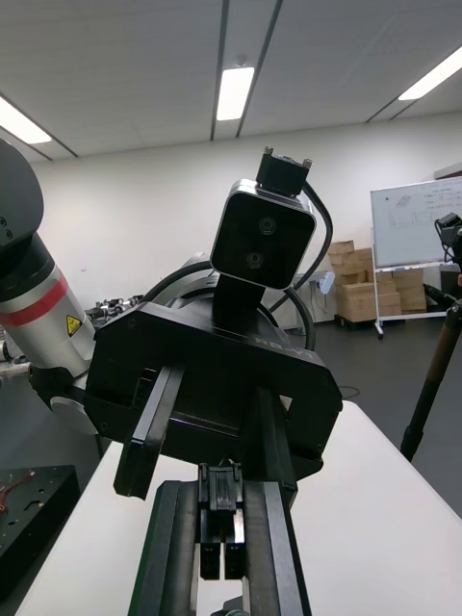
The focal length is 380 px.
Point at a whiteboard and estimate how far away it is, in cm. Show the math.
Pixel: (401, 225)
Opposite edges: (414, 184), (422, 262)
Apparent size = sqrt((422 - 414)^2 + (262 - 184)^2) = 78 px
Physical size: about 84.8 cm
Distance = focal length * physical size / apparent size = 380 * 84.8 / 78 = 413.1 cm
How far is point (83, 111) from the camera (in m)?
3.534
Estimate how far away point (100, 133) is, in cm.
409.9
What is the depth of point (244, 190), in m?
0.167
